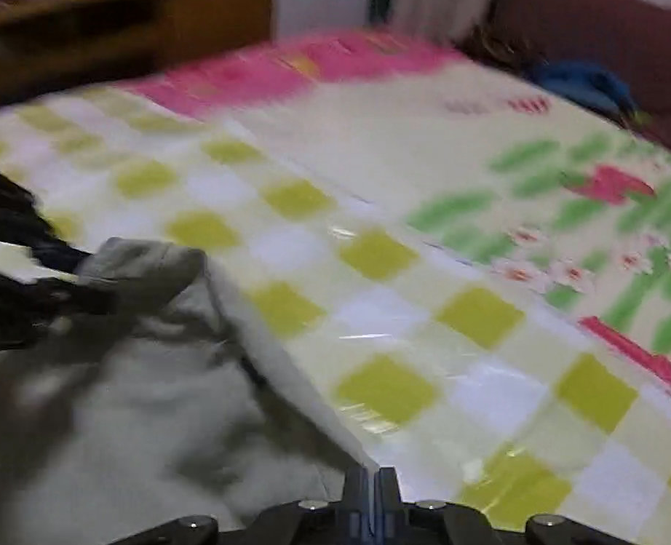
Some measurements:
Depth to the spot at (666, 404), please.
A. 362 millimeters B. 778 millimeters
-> A. 362 millimeters
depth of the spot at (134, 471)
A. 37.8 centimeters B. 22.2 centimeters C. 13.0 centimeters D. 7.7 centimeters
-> B. 22.2 centimeters
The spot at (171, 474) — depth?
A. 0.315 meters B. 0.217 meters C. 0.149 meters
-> B. 0.217 meters
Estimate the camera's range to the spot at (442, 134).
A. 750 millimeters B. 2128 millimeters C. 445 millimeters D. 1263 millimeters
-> A. 750 millimeters
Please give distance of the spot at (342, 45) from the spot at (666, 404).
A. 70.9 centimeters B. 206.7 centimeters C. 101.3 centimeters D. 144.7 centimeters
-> C. 101.3 centimeters
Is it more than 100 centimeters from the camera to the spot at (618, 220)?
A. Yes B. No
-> B. No
